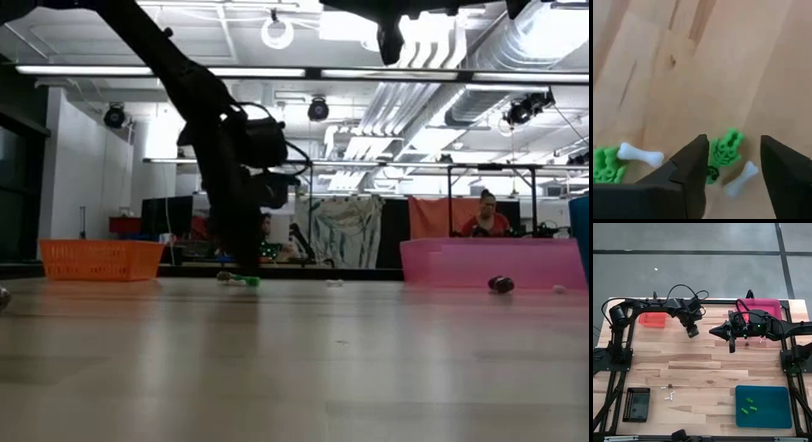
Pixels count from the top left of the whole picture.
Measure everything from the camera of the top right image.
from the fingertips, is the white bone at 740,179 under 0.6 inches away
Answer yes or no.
no
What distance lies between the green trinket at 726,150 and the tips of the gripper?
0.007 meters
